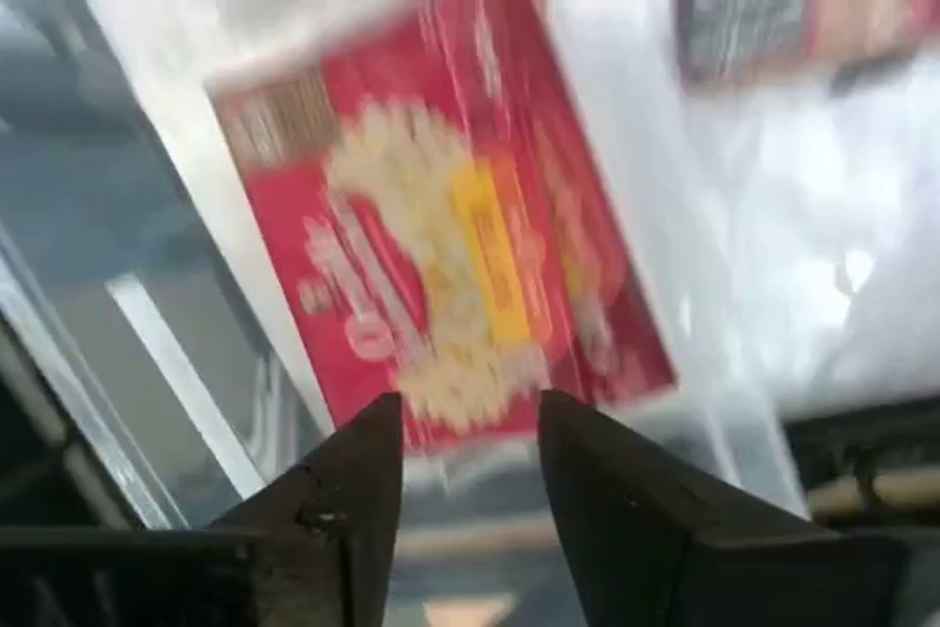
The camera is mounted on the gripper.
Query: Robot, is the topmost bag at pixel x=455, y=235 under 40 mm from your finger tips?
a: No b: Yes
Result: a
